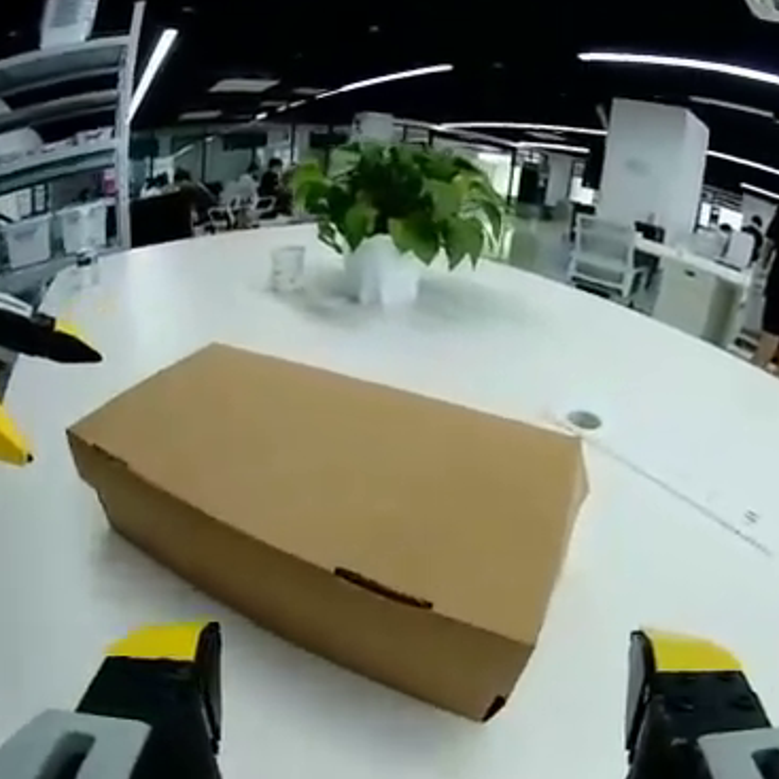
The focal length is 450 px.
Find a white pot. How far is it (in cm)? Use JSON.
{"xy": [383, 272], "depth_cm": 73.7}
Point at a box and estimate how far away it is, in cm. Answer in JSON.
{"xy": [387, 527], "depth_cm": 18.9}
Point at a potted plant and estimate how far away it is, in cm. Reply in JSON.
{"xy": [395, 204], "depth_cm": 64.0}
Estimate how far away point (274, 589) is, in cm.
19.5
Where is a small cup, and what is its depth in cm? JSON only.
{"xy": [287, 262], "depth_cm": 79.3}
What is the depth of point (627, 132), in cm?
415.7
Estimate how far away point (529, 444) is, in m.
0.254
